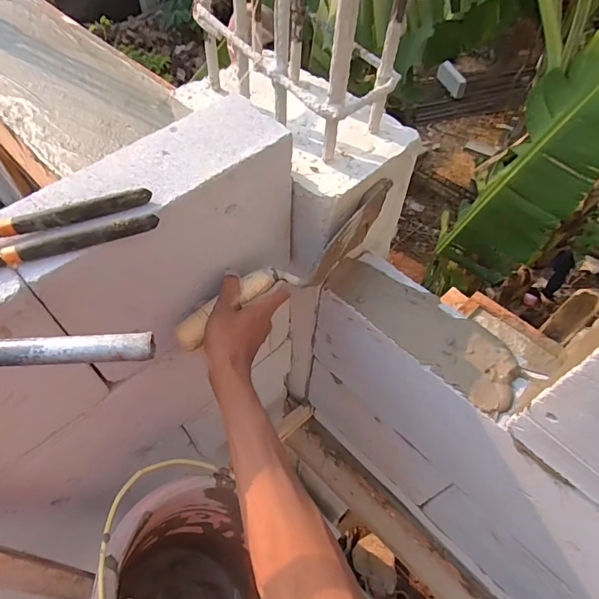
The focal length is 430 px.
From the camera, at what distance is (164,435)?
0.647 m

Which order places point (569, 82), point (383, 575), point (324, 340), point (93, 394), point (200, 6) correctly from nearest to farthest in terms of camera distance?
point (93, 394) → point (200, 6) → point (324, 340) → point (569, 82) → point (383, 575)

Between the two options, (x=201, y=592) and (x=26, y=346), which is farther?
(x=201, y=592)

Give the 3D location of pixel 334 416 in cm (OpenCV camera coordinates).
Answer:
(7.1, 24.2, 85.1)

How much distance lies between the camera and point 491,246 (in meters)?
2.344

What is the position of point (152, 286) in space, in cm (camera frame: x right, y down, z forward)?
(-15.2, -1.1, 43.4)

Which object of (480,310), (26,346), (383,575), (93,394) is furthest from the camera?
(383,575)

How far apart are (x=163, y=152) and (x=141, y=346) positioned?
0.770ft

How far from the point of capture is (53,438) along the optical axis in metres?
0.452

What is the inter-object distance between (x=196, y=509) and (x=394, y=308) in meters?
0.392

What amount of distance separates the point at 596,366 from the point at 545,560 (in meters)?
0.393

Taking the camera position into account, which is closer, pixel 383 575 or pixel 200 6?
pixel 200 6

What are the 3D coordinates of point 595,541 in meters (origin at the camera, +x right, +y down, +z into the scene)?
(0.328, 0.271, 0.465)

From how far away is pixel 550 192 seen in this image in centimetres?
185.3

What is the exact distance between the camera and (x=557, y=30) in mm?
1604

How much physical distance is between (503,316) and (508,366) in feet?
2.225

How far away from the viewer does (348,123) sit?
581mm

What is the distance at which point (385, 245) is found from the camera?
2.217 ft

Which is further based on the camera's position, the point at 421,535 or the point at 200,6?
the point at 421,535

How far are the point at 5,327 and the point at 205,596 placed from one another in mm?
501

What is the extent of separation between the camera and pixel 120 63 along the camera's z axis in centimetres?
189.3

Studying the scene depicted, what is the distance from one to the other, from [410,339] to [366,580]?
2508 millimetres

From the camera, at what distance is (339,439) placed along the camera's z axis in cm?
88.6
